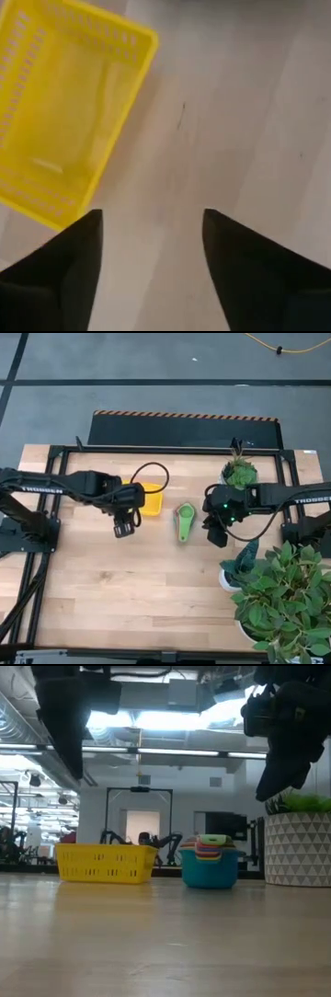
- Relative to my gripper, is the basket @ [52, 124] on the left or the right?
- Left.
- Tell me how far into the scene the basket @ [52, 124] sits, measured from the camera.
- 0.269 m.
